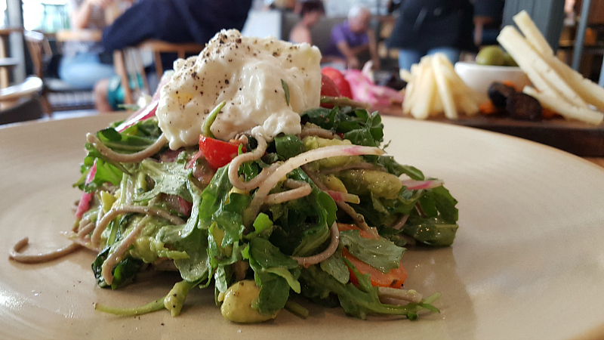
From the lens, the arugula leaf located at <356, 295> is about 23.3 centimeters away.
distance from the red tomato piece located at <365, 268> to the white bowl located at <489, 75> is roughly 33.7 centimeters
